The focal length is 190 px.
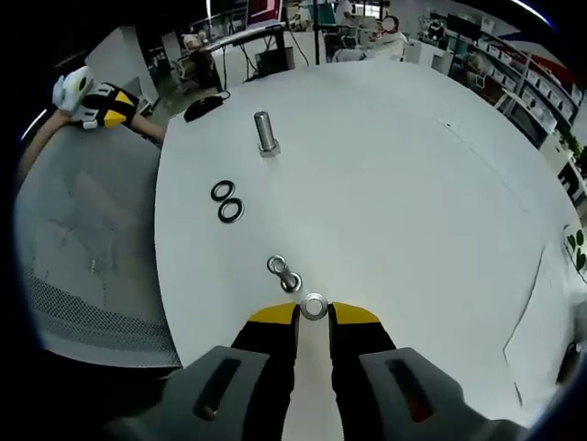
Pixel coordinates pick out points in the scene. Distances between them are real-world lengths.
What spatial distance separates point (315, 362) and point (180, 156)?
397 millimetres

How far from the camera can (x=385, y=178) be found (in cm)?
23.6

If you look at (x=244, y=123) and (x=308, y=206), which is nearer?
(x=308, y=206)

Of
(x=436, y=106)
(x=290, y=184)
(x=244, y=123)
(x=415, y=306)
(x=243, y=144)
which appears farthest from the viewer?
(x=436, y=106)

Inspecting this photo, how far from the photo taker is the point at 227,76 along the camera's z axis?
155.7 centimetres

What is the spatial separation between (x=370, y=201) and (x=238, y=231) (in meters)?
0.16

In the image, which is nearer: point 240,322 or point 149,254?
point 240,322

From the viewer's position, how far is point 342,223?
207mm

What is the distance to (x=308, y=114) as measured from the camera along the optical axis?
33.0cm

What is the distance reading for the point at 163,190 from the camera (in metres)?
0.26

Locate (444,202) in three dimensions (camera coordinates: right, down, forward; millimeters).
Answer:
(182, -21, 211)

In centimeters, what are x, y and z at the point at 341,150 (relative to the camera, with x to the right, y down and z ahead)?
(5.0, -10.0, 26.8)

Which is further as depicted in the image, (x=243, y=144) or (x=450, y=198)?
(x=243, y=144)

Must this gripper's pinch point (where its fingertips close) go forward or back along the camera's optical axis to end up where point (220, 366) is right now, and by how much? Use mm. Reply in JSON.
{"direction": "back", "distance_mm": 83}

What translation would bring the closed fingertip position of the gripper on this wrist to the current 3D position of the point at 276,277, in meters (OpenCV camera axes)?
(-0.042, 0.002, 0.055)

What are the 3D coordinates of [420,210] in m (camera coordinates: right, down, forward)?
(0.138, -0.010, 0.208)

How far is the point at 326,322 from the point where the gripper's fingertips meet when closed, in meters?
0.05

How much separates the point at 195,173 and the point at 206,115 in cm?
22.9

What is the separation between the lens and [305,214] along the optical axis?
217 mm

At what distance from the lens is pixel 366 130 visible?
0.958ft

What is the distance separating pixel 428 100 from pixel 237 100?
20.00 inches

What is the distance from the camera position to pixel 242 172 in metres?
0.26

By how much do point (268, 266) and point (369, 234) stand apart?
0.11m

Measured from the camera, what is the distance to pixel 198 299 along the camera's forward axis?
0.567 feet

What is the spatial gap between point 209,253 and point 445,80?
3.349ft

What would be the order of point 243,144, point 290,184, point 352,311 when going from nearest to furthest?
point 352,311, point 290,184, point 243,144

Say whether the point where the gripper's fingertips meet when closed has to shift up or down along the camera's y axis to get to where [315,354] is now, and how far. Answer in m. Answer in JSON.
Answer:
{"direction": "down", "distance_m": 0.066}
